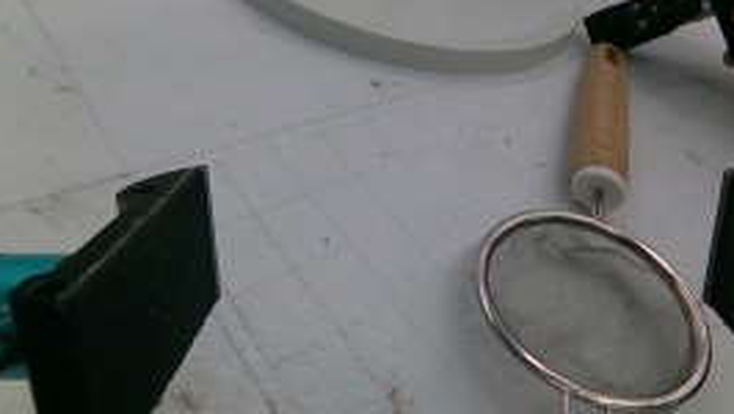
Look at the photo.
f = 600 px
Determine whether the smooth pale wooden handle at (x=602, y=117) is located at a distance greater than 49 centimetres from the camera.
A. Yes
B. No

B.

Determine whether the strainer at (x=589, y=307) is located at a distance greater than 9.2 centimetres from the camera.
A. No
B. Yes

B.

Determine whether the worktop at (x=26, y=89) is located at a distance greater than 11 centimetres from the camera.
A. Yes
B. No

A.

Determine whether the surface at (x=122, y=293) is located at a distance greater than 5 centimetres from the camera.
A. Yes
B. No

A.

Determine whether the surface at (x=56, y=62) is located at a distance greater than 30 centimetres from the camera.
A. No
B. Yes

A.

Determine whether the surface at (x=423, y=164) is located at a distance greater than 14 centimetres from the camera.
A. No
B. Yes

B.

